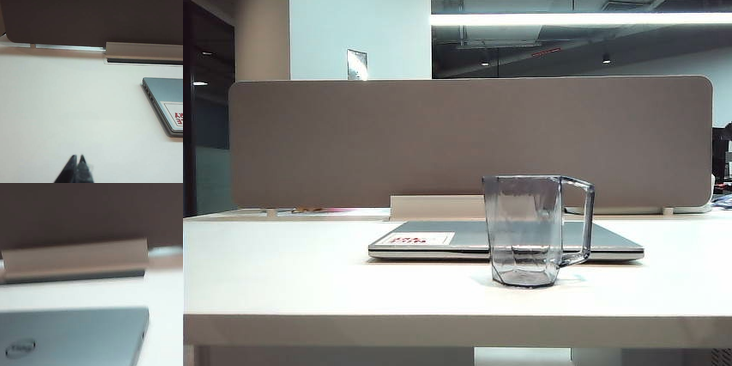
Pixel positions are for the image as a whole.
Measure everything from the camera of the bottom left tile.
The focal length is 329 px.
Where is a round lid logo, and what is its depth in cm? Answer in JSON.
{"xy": [20, 349], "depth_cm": 45.0}
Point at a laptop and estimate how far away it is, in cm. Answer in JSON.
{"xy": [68, 360], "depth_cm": 41.1}
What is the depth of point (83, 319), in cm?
50.6
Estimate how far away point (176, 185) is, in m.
0.705
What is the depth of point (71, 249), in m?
0.784
